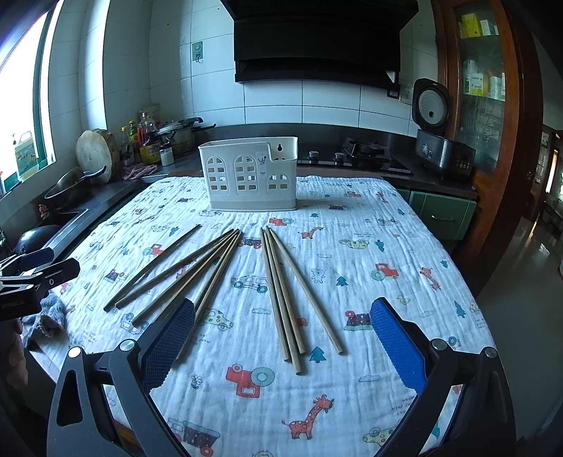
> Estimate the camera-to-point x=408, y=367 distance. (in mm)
64
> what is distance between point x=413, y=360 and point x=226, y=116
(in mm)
1352
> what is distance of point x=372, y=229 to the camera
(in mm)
384
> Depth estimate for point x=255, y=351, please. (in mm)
198
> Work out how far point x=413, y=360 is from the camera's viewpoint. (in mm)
62
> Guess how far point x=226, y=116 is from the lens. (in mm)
1107
